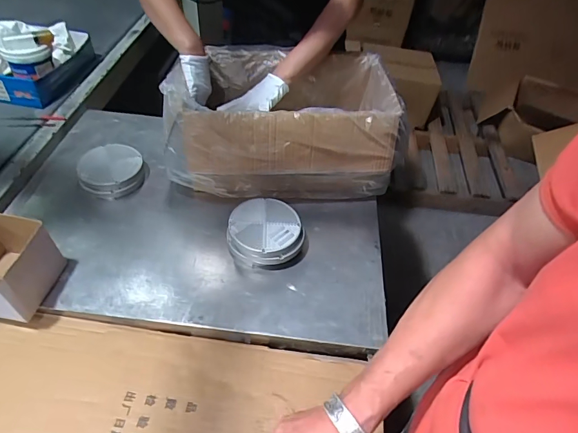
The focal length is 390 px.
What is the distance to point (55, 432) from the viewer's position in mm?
552

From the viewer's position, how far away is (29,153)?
823mm

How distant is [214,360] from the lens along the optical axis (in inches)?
25.32

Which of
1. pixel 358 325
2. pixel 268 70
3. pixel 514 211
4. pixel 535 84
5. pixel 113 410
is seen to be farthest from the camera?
pixel 535 84

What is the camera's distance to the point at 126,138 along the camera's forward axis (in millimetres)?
931

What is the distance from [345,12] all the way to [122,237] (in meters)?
0.638

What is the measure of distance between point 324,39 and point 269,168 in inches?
11.62

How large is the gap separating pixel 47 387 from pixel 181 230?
34.7 cm

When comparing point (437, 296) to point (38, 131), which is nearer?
point (437, 296)

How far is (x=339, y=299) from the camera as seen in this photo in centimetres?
71.5

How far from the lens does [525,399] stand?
27.9 centimetres

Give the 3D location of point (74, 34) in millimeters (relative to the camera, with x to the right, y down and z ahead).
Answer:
(-562, -477, 1010)

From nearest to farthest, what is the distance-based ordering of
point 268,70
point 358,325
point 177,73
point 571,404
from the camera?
1. point 571,404
2. point 358,325
3. point 177,73
4. point 268,70

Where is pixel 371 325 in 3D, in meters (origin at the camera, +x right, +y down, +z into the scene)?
(0.144, 0.191, 0.685)

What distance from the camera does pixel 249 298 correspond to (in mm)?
710

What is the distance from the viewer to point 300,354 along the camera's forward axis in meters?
0.669

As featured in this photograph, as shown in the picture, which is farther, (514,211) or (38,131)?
(38,131)

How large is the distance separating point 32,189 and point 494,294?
86.9cm

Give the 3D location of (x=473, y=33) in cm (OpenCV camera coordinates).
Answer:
(105.8, -105.1, 224.6)

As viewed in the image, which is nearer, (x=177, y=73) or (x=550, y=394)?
(x=550, y=394)

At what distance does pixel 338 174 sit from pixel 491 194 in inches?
46.21

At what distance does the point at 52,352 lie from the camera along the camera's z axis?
0.630 meters

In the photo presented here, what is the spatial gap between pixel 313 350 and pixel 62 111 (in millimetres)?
810
